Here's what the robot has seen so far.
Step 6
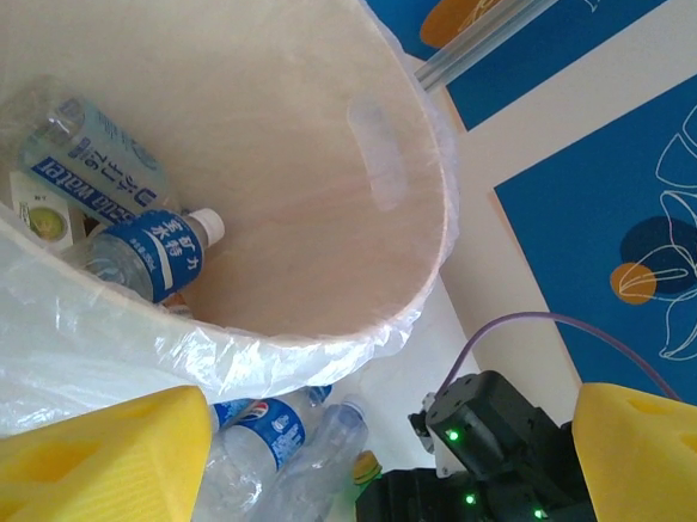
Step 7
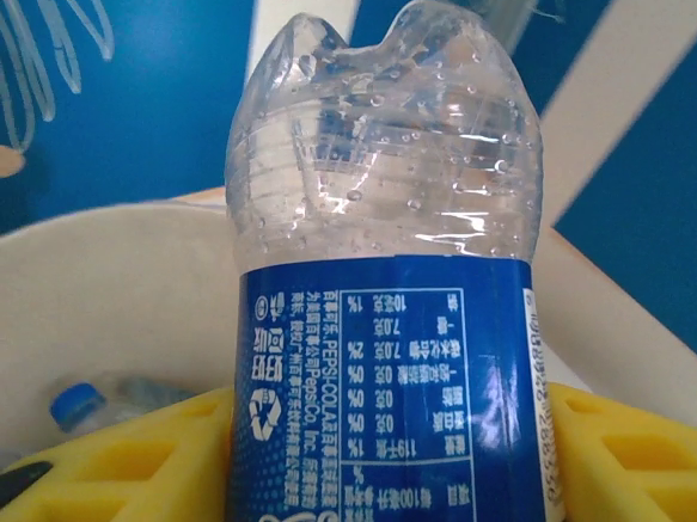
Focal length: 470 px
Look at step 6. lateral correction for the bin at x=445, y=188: Right 3 cm.
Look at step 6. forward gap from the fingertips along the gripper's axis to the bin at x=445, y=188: 19 cm.
